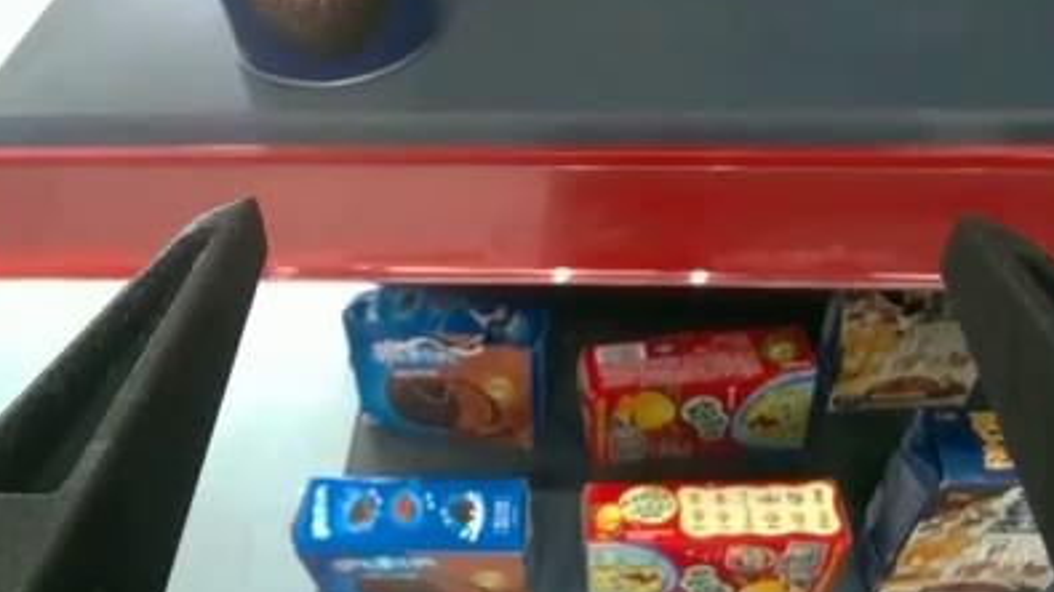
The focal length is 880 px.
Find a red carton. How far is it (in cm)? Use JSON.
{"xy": [697, 542], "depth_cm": 49.0}
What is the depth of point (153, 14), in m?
0.286
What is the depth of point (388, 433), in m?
0.633
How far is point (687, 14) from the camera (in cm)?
26.7
